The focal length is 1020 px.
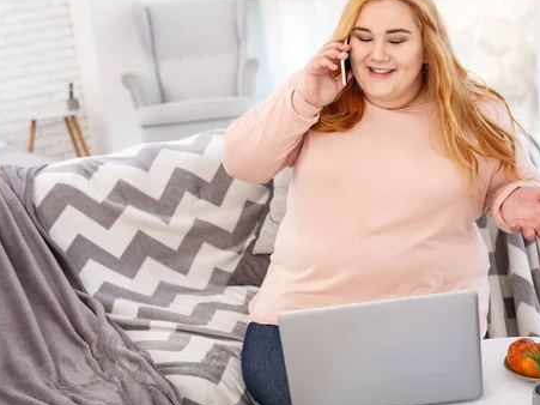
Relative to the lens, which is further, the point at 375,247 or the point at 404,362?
the point at 375,247

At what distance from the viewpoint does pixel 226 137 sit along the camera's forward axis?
2104mm

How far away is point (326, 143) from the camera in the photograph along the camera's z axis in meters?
2.03

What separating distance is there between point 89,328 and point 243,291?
448mm

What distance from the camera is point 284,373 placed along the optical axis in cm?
197

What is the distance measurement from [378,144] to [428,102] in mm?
145

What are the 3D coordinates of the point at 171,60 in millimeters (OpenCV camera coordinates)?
(-578, -835, 6001)

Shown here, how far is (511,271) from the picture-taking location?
97.6 inches

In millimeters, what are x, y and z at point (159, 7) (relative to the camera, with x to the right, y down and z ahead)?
(-652, -1152, 6029)

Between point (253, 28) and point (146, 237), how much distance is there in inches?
160

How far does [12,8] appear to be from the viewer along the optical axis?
622 centimetres

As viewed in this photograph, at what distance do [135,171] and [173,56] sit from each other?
3411mm

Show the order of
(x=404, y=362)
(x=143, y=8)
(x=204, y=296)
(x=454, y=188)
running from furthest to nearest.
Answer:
(x=143, y=8)
(x=204, y=296)
(x=454, y=188)
(x=404, y=362)

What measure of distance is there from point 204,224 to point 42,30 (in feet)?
13.2

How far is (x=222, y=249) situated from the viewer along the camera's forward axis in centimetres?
268

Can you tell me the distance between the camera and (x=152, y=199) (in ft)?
8.78

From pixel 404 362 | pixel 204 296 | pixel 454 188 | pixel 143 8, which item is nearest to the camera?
pixel 404 362

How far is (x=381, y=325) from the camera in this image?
5.03 ft

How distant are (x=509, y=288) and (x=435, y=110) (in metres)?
0.69

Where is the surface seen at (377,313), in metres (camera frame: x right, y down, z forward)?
(0.16, 0.17, 1.53)

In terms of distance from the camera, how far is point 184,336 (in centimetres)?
232

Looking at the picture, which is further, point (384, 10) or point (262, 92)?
point (262, 92)

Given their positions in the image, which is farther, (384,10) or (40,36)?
(40,36)
